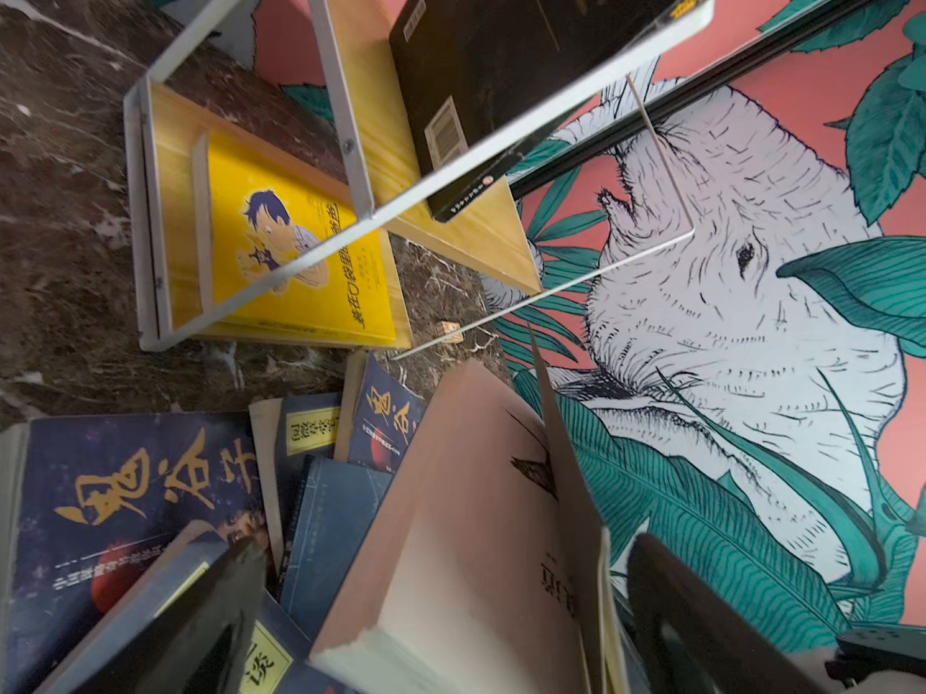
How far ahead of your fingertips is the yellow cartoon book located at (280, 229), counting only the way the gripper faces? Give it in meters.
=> 0.307 m.
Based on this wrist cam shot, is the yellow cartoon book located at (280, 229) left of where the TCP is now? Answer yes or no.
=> Yes.
